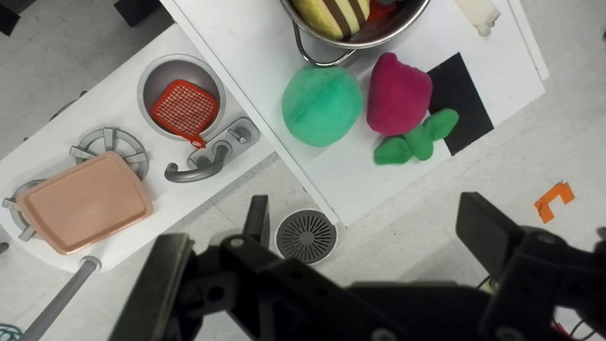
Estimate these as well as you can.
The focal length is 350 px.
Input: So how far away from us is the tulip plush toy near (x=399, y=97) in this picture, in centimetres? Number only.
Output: 28.4
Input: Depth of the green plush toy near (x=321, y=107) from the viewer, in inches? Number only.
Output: 10.4
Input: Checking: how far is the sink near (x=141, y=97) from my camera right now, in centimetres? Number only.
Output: 65.3
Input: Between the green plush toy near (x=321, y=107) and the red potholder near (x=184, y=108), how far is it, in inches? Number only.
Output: 19.9
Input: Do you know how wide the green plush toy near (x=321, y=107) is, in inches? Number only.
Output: 2.4
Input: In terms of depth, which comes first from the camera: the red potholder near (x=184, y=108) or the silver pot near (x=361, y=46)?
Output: silver pot
